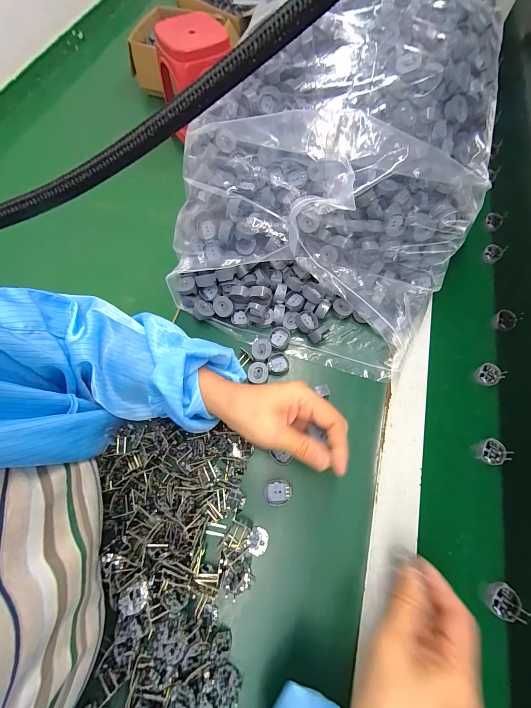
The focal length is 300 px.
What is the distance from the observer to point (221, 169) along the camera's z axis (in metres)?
0.380

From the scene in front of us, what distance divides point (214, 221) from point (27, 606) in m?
0.397

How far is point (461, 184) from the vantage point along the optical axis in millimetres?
349

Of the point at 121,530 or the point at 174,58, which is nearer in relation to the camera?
the point at 121,530

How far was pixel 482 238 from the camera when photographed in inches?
18.09

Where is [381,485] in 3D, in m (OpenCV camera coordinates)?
(0.131, 0.145, 0.341)

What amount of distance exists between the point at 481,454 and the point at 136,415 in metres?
0.404

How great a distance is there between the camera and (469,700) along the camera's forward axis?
211 mm

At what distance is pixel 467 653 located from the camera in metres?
0.227

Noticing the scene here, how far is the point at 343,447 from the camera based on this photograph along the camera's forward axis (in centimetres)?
26.7

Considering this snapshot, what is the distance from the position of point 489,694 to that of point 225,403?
0.377 metres

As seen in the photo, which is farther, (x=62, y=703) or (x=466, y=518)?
(x=466, y=518)

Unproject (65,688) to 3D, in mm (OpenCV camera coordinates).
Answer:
(-140, 236, 237)

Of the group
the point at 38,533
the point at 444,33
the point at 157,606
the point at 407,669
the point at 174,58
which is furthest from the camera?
the point at 174,58

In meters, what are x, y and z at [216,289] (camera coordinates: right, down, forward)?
(-0.064, -0.089, 0.409)

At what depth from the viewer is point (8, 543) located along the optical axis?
0.234 m

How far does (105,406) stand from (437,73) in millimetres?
531

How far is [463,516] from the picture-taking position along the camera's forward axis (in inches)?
13.51

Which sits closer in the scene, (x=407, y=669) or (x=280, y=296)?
(x=407, y=669)

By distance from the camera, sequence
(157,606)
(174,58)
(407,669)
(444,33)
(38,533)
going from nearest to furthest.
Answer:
(407,669), (38,533), (157,606), (444,33), (174,58)

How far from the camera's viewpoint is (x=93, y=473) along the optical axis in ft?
1.033

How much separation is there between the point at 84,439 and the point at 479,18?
0.630 m

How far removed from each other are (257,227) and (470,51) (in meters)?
0.319
